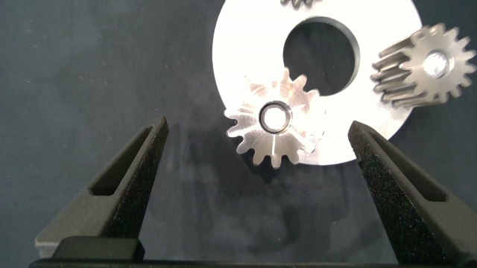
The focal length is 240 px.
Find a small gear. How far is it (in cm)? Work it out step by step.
Position in the image: (422, 66)
Edge pixels: (409, 36), (439, 103)
Span in pixels = √((439 − 409)² + (103 − 36)²) = 73 px
True span ≈ 4.0 cm
Distance from the camera = focal length × true span / span in pixels = 240 × 4.0 / 73 = 13.2 cm
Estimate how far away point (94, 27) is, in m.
0.145
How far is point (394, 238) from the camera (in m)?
0.087
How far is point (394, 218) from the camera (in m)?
0.087
